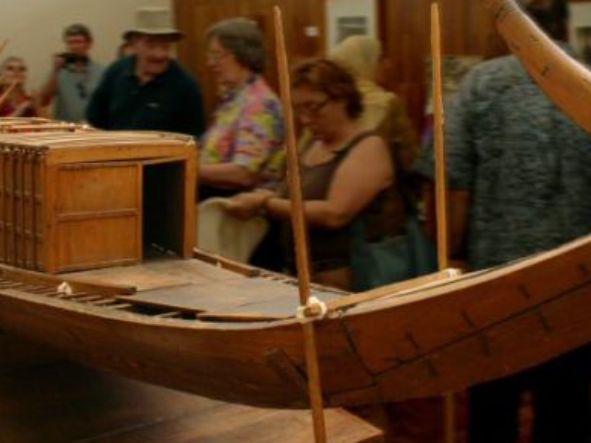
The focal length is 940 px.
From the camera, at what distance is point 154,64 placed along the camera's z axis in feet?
12.5

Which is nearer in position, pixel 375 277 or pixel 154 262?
pixel 154 262

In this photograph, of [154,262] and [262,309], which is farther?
[154,262]

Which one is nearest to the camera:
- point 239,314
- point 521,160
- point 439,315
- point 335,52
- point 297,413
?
point 439,315

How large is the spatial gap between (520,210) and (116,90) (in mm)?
2190

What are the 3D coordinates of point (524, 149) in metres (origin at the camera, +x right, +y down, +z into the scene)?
(0.59, -0.18, 2.39)

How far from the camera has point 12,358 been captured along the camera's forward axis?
87.4 inches

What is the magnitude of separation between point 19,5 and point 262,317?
7543mm

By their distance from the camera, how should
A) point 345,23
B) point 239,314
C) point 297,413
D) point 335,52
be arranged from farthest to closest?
1. point 345,23
2. point 335,52
3. point 297,413
4. point 239,314

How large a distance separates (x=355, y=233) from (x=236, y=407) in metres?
0.95

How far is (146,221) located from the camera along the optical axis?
241 cm

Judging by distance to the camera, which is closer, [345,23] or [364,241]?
[364,241]

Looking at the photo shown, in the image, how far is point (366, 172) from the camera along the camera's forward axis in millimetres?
2727

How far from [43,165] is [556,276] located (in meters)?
1.19

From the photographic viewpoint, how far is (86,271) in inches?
80.8

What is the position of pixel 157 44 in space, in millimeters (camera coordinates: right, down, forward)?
(-547, -703, 3773)

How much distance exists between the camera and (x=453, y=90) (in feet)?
16.0

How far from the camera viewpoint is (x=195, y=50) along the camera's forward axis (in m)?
8.32

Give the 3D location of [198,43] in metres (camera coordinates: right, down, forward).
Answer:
(-0.84, -1.56, 8.27)

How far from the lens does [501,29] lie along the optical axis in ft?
5.08

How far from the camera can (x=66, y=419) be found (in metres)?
1.92

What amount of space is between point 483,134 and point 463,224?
287 millimetres

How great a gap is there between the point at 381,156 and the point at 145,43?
1464 mm
